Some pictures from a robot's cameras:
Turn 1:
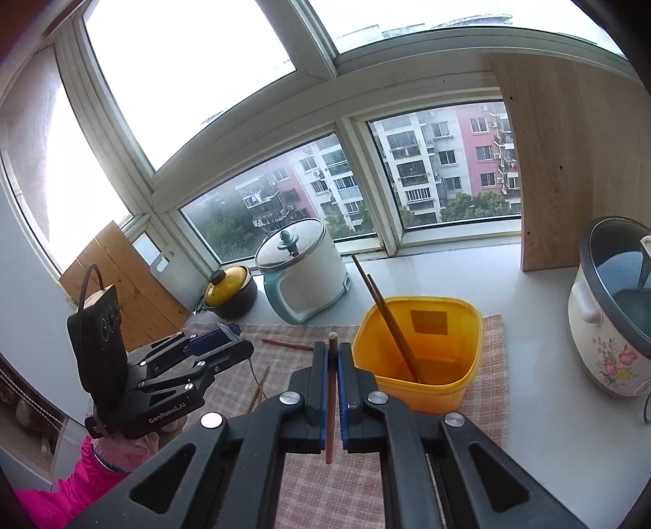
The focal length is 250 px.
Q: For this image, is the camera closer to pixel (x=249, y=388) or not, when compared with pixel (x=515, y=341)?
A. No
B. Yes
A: A
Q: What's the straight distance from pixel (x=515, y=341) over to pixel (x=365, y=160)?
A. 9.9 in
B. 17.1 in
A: B
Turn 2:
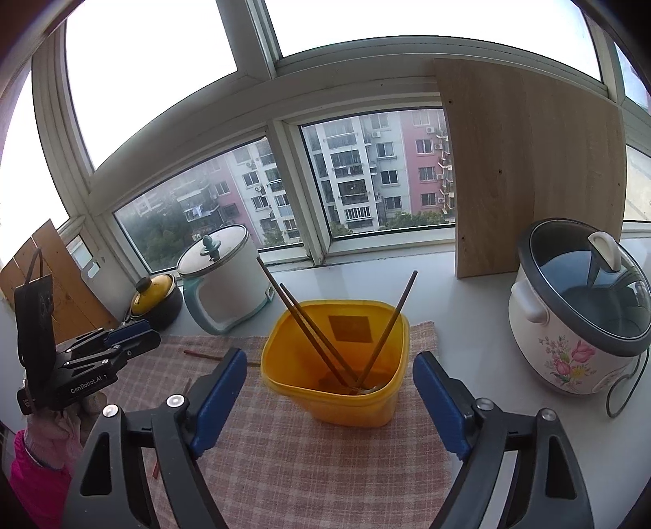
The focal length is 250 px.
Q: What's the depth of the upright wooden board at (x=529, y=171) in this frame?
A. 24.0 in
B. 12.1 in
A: B
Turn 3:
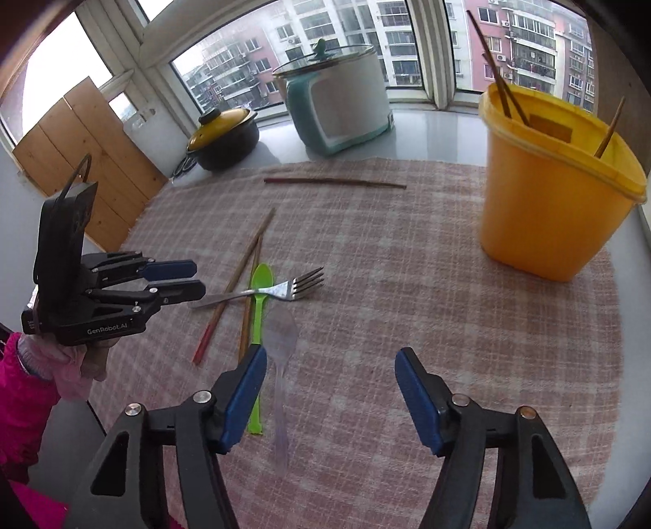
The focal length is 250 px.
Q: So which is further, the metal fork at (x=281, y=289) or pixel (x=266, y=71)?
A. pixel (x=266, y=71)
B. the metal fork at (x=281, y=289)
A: A
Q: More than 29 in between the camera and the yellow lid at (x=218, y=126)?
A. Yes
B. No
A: B
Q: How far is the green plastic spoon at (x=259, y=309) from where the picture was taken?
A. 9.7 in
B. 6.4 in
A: A
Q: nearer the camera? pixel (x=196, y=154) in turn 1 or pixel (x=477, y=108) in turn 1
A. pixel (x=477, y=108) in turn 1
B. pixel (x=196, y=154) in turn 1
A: A
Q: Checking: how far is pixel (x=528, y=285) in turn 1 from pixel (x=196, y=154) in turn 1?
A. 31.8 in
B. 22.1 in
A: A
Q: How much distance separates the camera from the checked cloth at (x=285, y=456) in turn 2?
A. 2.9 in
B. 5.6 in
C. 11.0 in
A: C
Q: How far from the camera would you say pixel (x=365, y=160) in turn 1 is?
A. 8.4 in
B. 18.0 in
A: B
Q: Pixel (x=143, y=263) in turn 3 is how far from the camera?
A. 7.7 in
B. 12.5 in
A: A
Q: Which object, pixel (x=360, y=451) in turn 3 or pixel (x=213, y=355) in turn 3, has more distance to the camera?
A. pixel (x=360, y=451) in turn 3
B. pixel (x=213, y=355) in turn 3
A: B
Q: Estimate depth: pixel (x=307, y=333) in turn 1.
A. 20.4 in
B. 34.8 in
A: A
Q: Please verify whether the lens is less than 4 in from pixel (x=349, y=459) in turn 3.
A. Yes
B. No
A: B
